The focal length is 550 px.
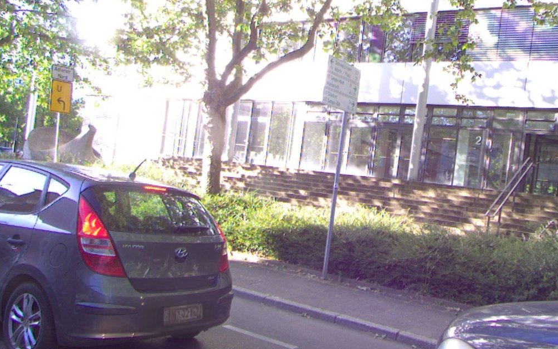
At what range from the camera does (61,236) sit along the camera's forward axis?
4.09 metres

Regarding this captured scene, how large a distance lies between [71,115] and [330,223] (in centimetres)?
785

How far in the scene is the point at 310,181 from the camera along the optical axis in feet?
64.0

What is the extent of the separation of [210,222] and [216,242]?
31 cm

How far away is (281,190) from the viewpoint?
19.0m

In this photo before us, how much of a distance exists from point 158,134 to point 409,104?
15.2 m

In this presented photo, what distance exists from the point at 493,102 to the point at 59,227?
19235mm

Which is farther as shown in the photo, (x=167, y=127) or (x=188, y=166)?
(x=167, y=127)

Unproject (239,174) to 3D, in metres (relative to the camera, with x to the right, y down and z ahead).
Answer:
(-1.47, 0.01, 21.17)

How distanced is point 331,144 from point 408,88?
577cm

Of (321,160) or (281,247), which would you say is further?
(321,160)

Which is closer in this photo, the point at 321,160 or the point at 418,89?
the point at 418,89

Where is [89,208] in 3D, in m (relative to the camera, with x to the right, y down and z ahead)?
(-1.41, 0.25, 4.24)

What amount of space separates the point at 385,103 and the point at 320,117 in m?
4.22

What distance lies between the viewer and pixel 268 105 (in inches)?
1305

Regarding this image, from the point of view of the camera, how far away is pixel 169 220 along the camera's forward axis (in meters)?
4.71

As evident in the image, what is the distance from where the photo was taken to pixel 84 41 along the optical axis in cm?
1929

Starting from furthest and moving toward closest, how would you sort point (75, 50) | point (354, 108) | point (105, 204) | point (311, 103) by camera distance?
point (311, 103) → point (75, 50) → point (354, 108) → point (105, 204)

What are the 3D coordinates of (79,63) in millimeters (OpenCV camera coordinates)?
(-8150, -4391, 23529)

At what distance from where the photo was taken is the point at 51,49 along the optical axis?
857 inches

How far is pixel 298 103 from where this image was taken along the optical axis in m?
26.6

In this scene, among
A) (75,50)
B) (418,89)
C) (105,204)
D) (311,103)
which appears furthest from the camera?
(311,103)

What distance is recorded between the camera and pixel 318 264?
950cm
